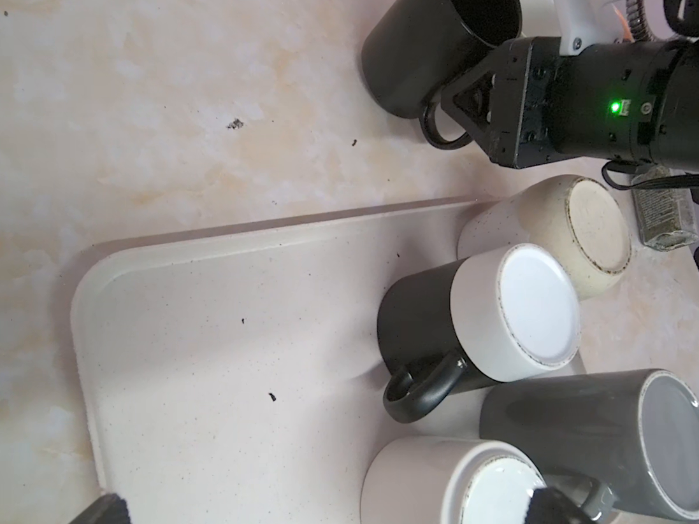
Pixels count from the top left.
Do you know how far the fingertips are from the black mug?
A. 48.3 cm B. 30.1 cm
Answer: B.
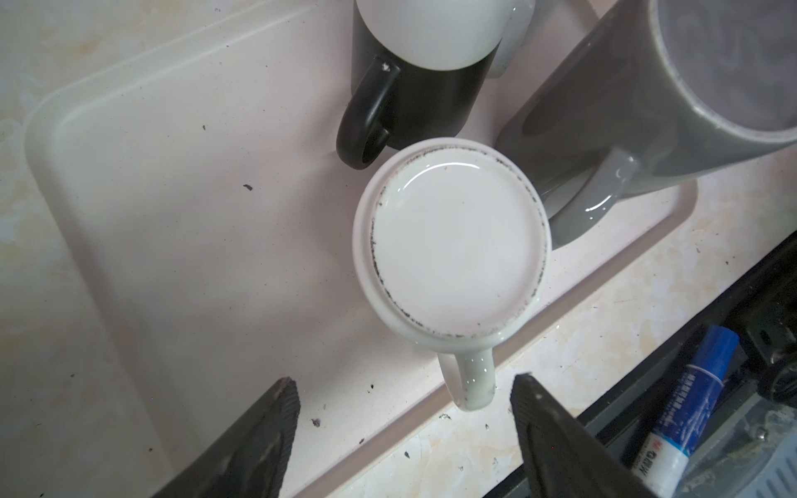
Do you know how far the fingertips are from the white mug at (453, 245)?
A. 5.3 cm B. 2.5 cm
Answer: A.
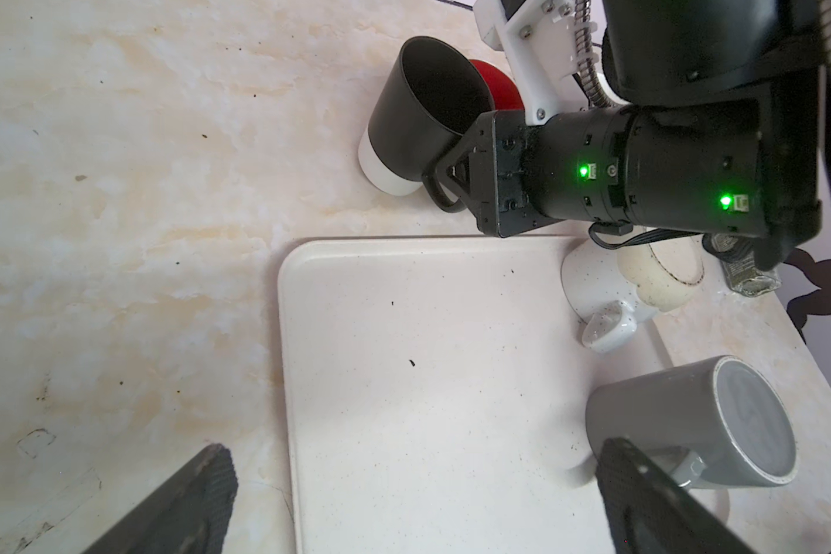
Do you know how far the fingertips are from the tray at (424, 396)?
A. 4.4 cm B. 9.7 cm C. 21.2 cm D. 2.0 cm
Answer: C.
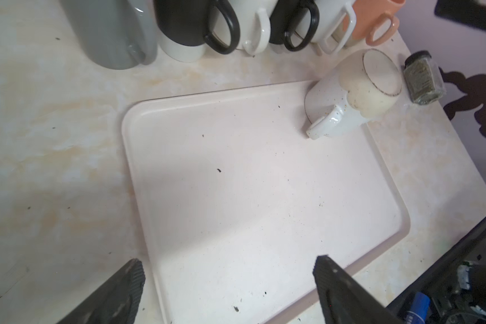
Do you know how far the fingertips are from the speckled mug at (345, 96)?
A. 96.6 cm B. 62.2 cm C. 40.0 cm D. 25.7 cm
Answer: D.
